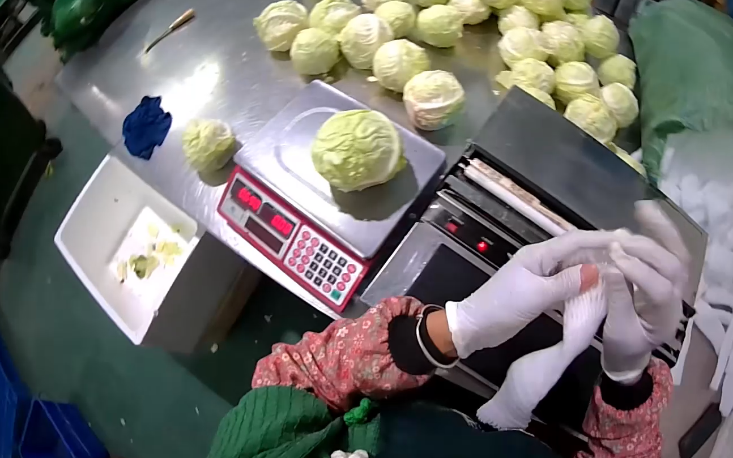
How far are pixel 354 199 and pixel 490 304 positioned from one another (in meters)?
0.307

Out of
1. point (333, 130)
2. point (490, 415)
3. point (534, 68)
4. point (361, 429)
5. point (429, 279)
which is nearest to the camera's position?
point (361, 429)

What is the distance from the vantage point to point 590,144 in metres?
0.489

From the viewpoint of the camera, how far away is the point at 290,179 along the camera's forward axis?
0.540 m

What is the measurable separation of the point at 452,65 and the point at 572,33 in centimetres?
33.4

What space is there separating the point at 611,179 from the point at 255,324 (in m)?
1.308

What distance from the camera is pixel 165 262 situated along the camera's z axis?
3.554 ft

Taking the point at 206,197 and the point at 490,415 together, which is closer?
the point at 490,415

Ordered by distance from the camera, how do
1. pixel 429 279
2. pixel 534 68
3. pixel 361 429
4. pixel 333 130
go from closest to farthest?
pixel 361 429 < pixel 333 130 < pixel 429 279 < pixel 534 68

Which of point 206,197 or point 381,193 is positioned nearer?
point 381,193

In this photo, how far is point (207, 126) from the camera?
60.3 centimetres

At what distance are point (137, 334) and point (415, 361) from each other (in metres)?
0.778

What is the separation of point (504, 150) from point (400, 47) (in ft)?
1.097

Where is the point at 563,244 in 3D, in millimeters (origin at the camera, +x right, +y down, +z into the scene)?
(150, 14, 235)

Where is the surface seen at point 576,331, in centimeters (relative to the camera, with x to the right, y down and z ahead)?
(15.9, 8.2, 22.3)

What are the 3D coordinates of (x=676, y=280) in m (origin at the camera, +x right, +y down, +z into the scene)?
(0.215, 0.040, 0.168)

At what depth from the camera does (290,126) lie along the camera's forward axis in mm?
582

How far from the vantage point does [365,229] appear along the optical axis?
1.662 ft

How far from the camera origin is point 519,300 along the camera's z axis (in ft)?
0.787

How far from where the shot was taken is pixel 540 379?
0.797 ft

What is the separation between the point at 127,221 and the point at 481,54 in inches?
57.73

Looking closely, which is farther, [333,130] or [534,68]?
[534,68]

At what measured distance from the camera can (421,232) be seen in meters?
0.510
